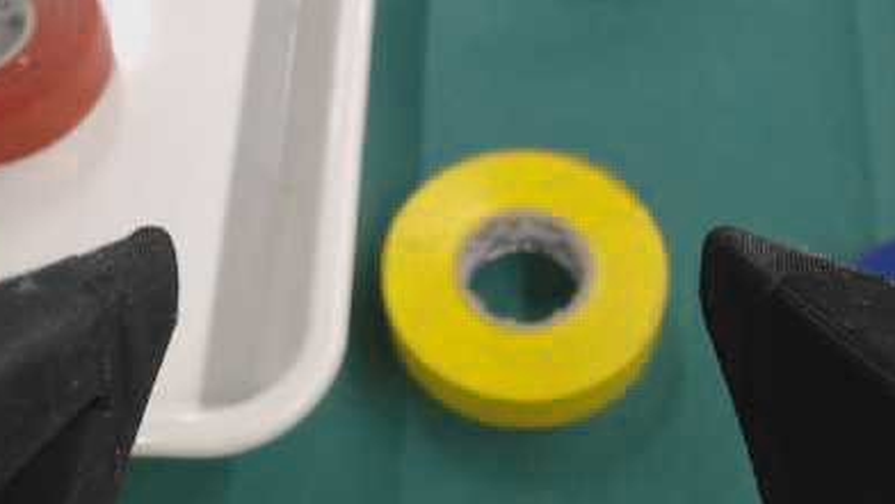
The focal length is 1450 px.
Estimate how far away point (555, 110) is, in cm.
43.0
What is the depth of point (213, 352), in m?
0.39
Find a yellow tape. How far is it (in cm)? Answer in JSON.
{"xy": [558, 370], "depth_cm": 36.7}
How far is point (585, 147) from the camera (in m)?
0.42
